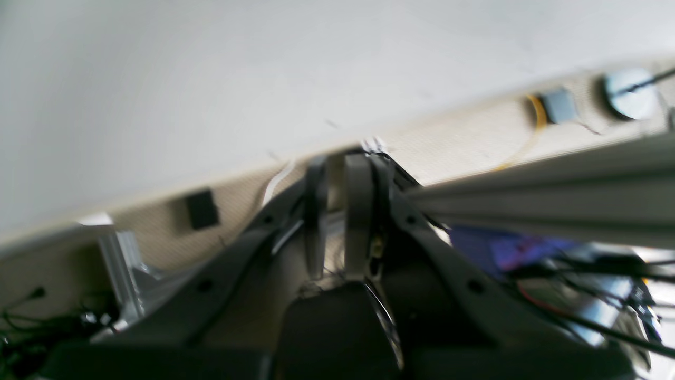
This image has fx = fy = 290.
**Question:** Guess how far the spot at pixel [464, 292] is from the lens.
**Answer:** The camera is separated from the spot at pixel [464, 292] by 6.1 cm.

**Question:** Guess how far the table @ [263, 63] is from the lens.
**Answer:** The camera is separated from the table @ [263, 63] by 16.3 cm.

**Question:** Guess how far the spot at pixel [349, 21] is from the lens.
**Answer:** The camera is separated from the spot at pixel [349, 21] by 16.3 cm.

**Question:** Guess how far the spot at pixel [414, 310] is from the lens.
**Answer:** The camera is separated from the spot at pixel [414, 310] by 7.8 cm.

